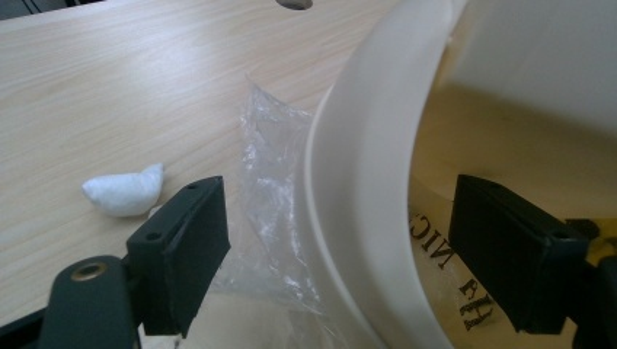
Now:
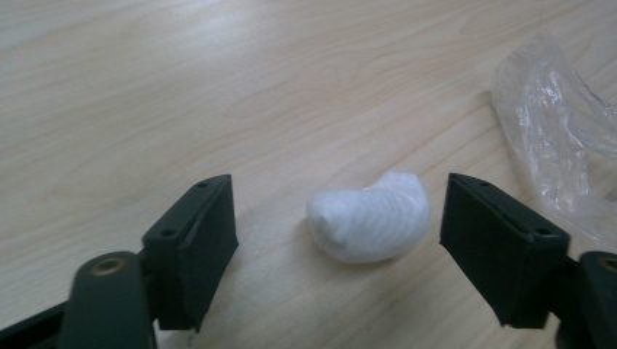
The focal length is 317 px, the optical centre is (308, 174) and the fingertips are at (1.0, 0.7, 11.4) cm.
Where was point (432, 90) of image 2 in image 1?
[215, 115]
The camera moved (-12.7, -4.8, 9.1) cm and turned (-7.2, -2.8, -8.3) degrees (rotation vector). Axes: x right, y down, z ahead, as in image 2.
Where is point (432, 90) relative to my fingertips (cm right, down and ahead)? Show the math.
Same point in image 1: (215, 115)
Lens distortion: small
With the camera's turn undone = (215, 115) rotated by (7.2, 2.8, 8.3) degrees = (241, 62)
Parallax in x = 241 - 432 = -191 px
Pixels from centre = 241 - 308 = -67 px
Depth = (focal length * move right - pixels from centre * move ahead) / parallax = (317 * (-12.7) - (-67) * 9.1) / (-191) = (-4025.9 - (-609.7)) / (-191) = -3416.2 / (-191) = 17.9 cm
Right of the camera = (x - centre x) * depth / focal length = (432 - 308) * 17.9 / 317 = 7.0 cm
Down from the camera = (y - centre y) * depth / focal length = (90 - 174) * 17.9 / 317 = -4.7 cm
Offset = (right, down, depth) - fingertips = (7.0, -4.7, 17.9) - (1.0, 0.7, 11.4) = (6.0, -5.4, 6.5) cm
Is that point where the fingertips would close? no
